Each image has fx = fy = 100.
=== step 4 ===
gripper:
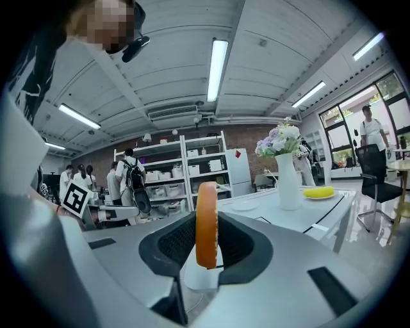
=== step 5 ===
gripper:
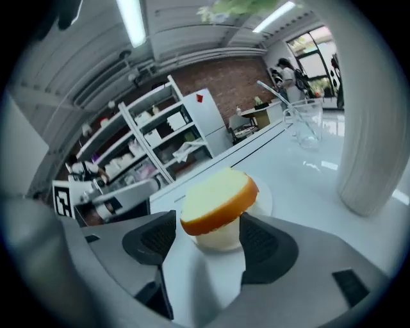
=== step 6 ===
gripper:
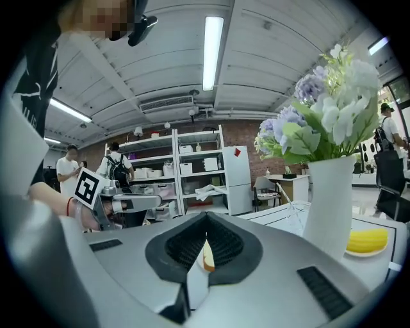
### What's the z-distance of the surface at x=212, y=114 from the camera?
About 2.41 meters from the camera.

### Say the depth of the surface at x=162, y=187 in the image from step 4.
Its depth is about 2.09 meters.

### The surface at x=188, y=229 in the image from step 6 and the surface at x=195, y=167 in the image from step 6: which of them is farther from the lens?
The surface at x=195, y=167 in the image from step 6 is farther.

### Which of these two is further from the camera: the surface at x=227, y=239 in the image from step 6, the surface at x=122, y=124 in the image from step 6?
The surface at x=122, y=124 in the image from step 6.

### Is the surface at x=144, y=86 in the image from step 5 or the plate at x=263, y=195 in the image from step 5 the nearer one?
That's the plate at x=263, y=195 in the image from step 5.

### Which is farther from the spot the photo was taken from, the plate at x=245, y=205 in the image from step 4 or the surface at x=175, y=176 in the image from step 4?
The surface at x=175, y=176 in the image from step 4 is further away.

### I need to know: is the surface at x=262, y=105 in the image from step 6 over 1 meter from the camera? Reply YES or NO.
YES

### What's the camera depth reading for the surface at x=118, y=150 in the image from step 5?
That's 1.70 meters.

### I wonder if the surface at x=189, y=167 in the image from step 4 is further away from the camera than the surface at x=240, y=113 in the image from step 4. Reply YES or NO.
NO

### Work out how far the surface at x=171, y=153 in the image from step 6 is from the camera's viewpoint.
Maybe 2.47 meters.

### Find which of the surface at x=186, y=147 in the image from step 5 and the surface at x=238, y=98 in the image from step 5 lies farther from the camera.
The surface at x=238, y=98 in the image from step 5.

